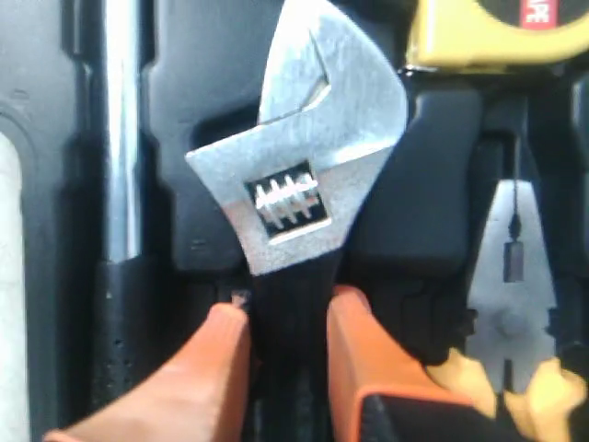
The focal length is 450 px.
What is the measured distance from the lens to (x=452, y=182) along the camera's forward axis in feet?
0.392

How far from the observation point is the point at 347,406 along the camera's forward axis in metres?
0.093

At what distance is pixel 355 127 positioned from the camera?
0.104 meters

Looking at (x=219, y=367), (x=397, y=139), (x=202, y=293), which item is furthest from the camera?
(x=202, y=293)

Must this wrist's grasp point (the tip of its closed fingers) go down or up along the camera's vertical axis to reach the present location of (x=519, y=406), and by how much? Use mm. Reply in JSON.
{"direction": "down", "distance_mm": 26}

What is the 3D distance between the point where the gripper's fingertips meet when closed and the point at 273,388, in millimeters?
18

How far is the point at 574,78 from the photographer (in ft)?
0.386

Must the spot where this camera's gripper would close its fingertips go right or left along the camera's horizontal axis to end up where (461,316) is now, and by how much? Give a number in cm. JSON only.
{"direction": "right", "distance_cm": 4.9}

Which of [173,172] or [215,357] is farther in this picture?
[173,172]

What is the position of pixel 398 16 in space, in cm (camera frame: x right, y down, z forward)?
(2.6, -4.7, 11.6)

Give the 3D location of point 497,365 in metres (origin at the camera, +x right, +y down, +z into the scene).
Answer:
(0.058, 0.046, 0.130)

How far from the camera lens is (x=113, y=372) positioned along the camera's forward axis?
4.94 inches

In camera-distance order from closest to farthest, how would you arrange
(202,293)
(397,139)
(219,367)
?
(219,367) → (397,139) → (202,293)

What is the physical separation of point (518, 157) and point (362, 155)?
2.12 inches

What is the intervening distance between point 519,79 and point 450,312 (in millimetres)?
67

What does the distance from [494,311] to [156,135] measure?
0.345ft

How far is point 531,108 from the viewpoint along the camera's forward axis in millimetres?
128

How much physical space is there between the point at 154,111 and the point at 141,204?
2.6 centimetres

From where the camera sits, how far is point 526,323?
129 millimetres

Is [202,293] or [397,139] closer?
[397,139]

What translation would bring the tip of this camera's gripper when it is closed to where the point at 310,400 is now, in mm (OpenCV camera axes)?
(5, 21, 2)

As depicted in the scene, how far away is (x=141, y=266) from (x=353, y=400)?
7.0 centimetres

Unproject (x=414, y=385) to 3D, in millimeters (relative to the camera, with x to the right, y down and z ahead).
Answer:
(20, 30, 75)

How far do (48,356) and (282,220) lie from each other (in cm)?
7.6

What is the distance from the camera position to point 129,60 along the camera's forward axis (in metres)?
0.123

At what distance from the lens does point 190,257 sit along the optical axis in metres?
0.125

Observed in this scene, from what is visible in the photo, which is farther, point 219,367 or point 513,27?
point 513,27
